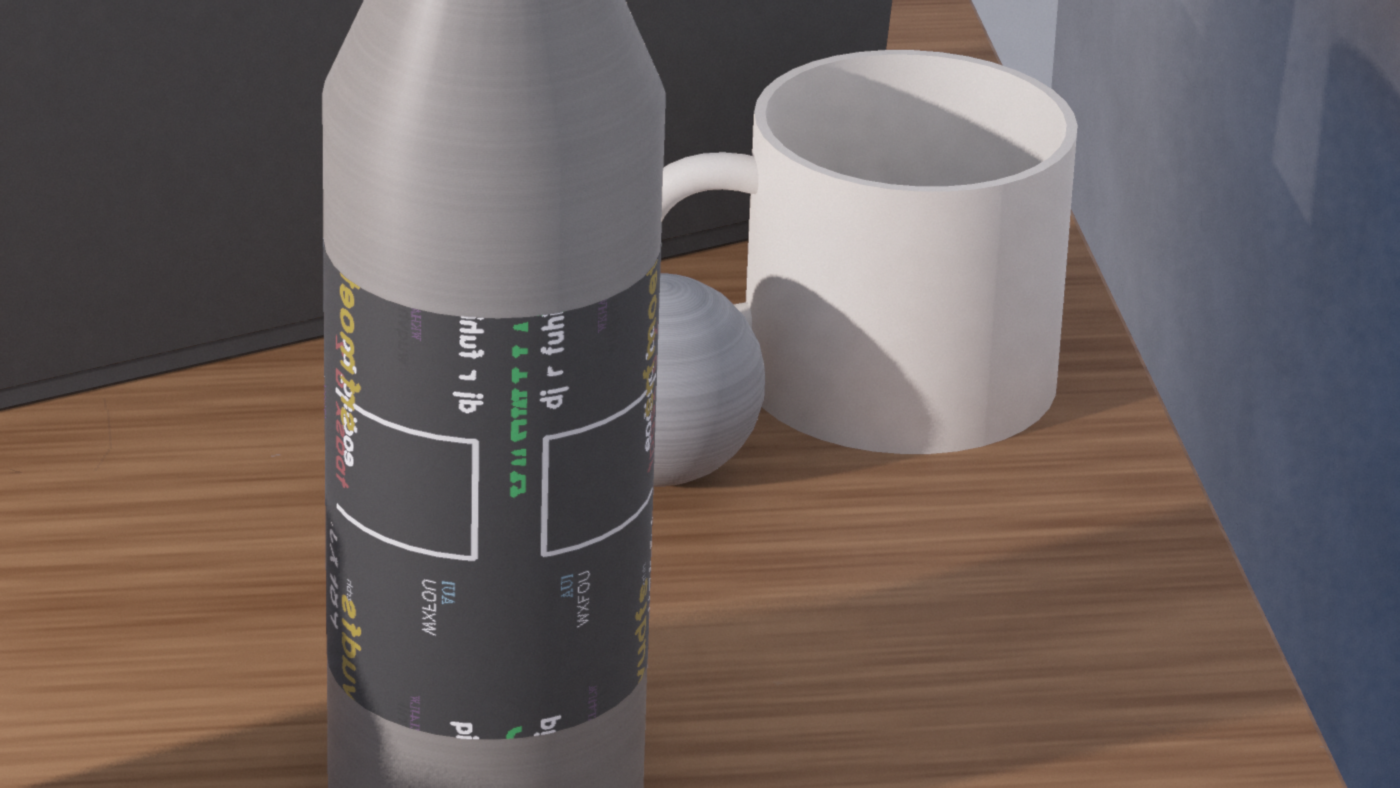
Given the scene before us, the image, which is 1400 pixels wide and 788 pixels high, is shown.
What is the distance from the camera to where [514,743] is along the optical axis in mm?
1072

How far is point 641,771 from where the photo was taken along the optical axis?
111.2cm

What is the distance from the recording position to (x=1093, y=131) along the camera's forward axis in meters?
1.747

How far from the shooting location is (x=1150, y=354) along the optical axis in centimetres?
167.4

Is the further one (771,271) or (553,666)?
(771,271)

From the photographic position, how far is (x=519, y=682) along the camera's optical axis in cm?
106.3

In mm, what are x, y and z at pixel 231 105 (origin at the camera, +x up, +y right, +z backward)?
(78, -126, -1255)

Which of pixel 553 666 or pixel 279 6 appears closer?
pixel 553 666

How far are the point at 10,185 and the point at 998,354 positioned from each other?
26.9cm

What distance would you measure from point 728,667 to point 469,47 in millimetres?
235

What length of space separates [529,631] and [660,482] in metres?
0.184

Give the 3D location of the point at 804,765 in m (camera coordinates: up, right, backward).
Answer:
(-0.091, 0.026, -1.137)

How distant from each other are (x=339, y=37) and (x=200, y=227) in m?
0.065

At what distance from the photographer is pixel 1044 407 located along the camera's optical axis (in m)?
1.292

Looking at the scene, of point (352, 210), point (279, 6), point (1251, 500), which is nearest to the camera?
point (352, 210)

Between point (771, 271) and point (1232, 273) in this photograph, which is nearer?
point (771, 271)

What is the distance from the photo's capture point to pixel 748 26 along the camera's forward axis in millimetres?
1330

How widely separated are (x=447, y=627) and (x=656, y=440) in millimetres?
176

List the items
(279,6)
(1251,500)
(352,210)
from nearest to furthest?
(352,210) → (279,6) → (1251,500)

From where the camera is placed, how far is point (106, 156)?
124.3 centimetres

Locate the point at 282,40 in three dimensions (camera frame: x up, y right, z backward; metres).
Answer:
(0.095, -0.112, -1.251)

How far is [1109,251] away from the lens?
68.10 inches

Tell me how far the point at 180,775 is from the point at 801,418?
233 mm
